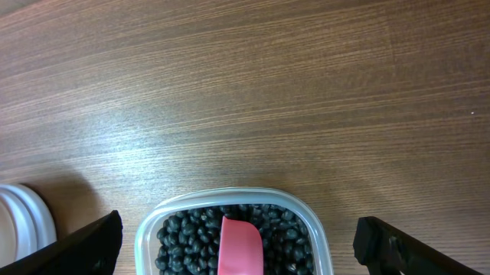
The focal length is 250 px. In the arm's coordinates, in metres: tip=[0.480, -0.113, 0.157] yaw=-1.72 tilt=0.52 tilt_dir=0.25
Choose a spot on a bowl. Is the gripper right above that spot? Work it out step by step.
Bowl: pixel (233, 195)
Where the gripper would land: (270, 188)
Error right in the image ≈ -0.028 m
Error up in the image ≈ -0.006 m
Image right, in the arm's axes = (cos(yaw), sin(yaw)) = (cos(-1.72), sin(-1.72)) = (-0.149, -0.989)
Image up, in the arm's axes = (-sin(yaw), cos(yaw)) = (0.989, -0.149)
Move = error right * image right + error up * image up = -0.028 * (-0.149, -0.989) + (-0.006) * (0.989, -0.149) = (-0.002, 0.029) m
Target = tip + move = (0.480, -0.113) + (-0.002, 0.029) = (0.478, -0.084) m
Distance to move = sqrt((-0.002)^2 + 0.029^2) = 0.029 m
Lined up (within 0.02 m)? 0.029 >= 0.02, so no
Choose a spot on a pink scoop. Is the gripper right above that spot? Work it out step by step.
Pink scoop: pixel (240, 262)
Where the gripper would land: (270, 188)
Error right in the image ≈ -0.021 m
Error up in the image ≈ -0.056 m
Image right, in the arm's axes = (cos(yaw), sin(yaw)) = (cos(-1.72), sin(-1.72)) = (-0.149, -0.989)
Image up, in the arm's axes = (-sin(yaw), cos(yaw)) = (0.989, -0.149)
Move = error right * image right + error up * image up = -0.021 * (-0.149, -0.989) + (-0.056) * (0.989, -0.149) = (-0.052, 0.029) m
Target = tip + move = (0.480, -0.113) + (-0.052, 0.029) = (0.428, -0.084) m
Distance to move = sqrt((-0.052)^2 + 0.029^2) = 0.060 m
Lined up (within 0.02 m)? 0.060 >= 0.02, so no
